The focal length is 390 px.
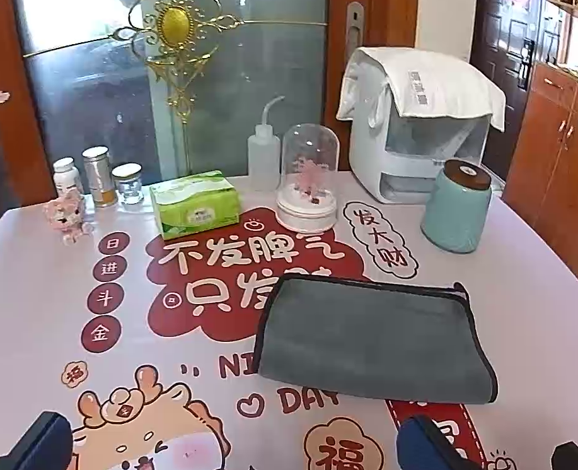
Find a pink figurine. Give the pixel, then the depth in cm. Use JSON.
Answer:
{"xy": [69, 217], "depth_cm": 58.6}

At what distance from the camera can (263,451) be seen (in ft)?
1.108

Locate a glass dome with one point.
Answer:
(309, 182)

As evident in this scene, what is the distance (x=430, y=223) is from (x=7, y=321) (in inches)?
27.56

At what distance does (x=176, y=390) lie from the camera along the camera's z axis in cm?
38.8

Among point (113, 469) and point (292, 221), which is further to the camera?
point (292, 221)

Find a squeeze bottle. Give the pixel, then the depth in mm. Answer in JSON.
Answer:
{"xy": [265, 154], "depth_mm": 721}

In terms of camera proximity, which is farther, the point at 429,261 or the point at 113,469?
the point at 429,261

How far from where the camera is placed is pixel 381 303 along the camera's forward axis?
1.688 feet

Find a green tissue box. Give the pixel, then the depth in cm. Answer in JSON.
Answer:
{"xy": [195, 204], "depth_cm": 60.4}

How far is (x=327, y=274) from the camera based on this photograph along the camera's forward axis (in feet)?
1.866

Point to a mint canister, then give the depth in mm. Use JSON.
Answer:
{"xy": [457, 211], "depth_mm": 603}

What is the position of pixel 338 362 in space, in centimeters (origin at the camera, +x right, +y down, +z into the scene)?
(5.9, 14.2, 42.2)

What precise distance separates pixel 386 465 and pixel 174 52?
0.744 meters

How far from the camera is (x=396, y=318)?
0.493 m

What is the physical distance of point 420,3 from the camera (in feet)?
2.274

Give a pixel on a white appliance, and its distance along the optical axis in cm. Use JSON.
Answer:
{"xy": [416, 125], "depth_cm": 69.2}

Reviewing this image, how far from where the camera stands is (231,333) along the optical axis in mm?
463

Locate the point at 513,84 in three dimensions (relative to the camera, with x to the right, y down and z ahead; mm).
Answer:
(1804, -1266, 2557)

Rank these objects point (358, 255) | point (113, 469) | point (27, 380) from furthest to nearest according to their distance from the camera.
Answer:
point (358, 255) → point (27, 380) → point (113, 469)

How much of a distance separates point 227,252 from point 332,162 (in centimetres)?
22.1

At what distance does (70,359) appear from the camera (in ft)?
1.326

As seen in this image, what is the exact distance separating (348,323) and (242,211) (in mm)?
312
